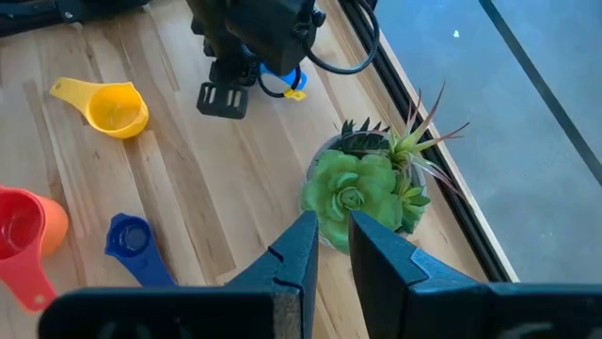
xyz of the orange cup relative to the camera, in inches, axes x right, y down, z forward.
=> [-13.4, 2.5, 14.8]
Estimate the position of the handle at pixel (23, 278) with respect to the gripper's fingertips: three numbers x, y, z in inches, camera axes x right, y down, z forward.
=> [-12.6, 3.9, 8.7]
